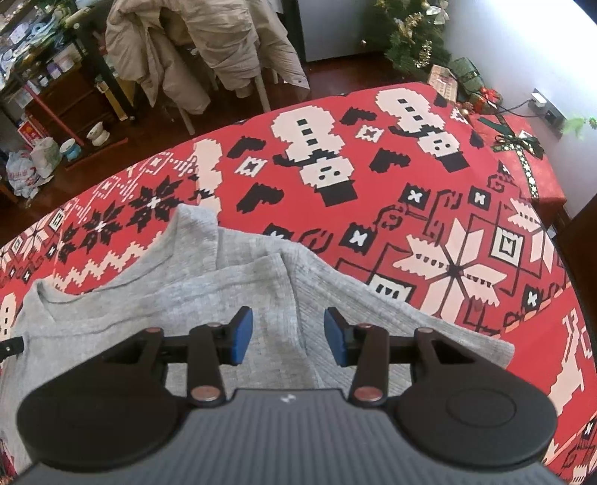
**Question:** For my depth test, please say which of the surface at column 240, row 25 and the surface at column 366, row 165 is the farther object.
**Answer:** the surface at column 240, row 25

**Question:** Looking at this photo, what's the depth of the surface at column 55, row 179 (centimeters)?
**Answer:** 125.9 cm

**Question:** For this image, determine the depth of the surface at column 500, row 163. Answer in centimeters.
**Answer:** 22.5 cm

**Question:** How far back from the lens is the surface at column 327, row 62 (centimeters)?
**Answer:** 121.4 cm

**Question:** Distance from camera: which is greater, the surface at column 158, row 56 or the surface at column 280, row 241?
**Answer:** the surface at column 158, row 56

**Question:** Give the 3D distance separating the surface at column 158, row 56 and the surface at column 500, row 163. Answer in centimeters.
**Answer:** 95.8 cm

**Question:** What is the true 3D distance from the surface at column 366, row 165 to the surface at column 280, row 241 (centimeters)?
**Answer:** 11.4 cm

